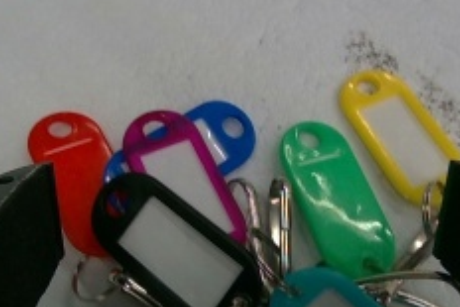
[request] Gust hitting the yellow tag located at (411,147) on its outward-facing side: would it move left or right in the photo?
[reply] left
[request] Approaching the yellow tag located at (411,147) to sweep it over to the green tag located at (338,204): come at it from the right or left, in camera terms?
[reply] right
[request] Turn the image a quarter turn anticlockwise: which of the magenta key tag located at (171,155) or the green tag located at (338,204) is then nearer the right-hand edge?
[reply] the green tag
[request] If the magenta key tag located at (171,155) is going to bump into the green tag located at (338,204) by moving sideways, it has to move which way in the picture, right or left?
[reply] right
